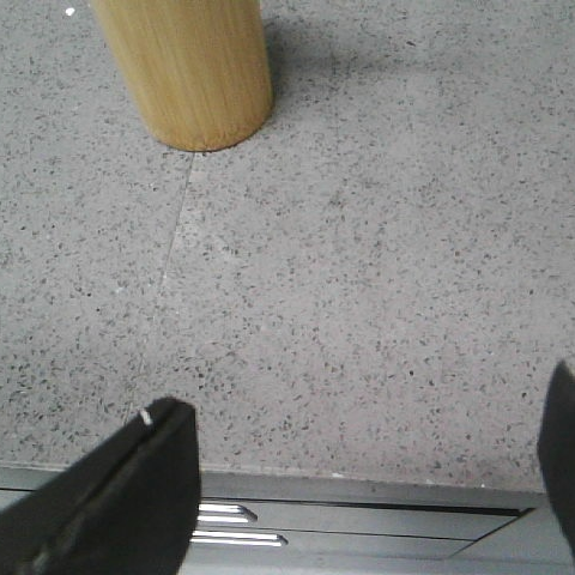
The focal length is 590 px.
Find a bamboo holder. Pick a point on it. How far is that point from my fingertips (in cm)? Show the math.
Where the fingertips would meet: at (369, 435), depth ≈ 11.7 cm
Bamboo holder: at (192, 56), depth ≈ 28.4 cm
Forward = object depth − fingertip depth = 28.4 − 11.7 = 16.7 cm
Right of the fingertips ≈ -8.1 cm
Down from the fingertips ≈ -13.6 cm
Distance = √(forward² + right² + down²) = √(16.7² + (-8.1)² + (-13.6)²) = 23.0 cm
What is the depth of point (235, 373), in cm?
27.6
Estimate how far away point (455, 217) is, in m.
0.317
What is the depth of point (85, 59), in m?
0.381
